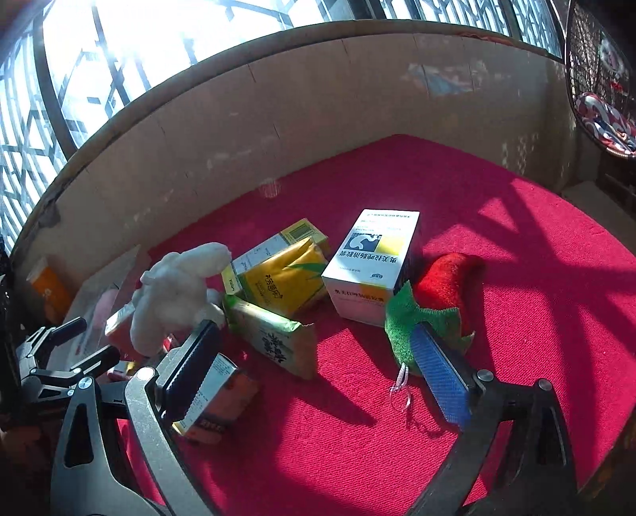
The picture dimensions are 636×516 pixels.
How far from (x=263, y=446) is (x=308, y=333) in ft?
0.298

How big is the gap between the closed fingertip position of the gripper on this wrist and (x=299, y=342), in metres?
0.026

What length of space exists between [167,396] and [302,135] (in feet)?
1.577

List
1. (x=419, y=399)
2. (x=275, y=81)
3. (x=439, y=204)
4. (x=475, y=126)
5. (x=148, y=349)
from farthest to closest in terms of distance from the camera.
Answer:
1. (x=475, y=126)
2. (x=275, y=81)
3. (x=439, y=204)
4. (x=148, y=349)
5. (x=419, y=399)

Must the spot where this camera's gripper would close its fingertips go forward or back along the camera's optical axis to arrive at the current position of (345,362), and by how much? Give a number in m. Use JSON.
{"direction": "forward", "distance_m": 0.033}

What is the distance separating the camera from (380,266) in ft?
0.494

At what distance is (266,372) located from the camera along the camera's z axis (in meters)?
0.176

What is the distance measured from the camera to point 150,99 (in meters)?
0.329

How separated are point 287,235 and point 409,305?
170mm

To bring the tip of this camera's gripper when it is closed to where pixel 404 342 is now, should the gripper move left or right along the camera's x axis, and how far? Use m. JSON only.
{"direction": "right", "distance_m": 0.045}

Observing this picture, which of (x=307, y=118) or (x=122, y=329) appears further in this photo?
(x=307, y=118)

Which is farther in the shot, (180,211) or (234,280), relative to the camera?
(180,211)

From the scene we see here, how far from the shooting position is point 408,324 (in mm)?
117

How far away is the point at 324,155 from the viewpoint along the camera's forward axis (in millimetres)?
479

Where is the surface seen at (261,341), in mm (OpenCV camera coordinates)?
(-40, 62, 173)

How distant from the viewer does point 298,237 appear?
0.827ft

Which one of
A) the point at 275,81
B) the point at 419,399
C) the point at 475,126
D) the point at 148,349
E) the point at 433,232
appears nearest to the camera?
the point at 419,399

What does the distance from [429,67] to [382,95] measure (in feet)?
0.575

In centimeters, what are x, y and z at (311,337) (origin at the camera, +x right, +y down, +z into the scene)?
(-0.2, 4.9, 14.7)

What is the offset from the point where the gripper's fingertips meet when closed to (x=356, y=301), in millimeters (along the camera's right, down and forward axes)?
(27, -8, 33)

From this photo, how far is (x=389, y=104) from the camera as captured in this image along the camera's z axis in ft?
1.469

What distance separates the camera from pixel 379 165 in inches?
14.66

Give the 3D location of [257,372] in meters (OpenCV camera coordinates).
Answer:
(-0.045, 0.091, 0.178)

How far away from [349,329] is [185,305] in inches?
5.17

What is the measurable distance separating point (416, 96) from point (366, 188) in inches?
13.89

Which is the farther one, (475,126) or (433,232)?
(475,126)

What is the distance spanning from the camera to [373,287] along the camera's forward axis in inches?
5.63
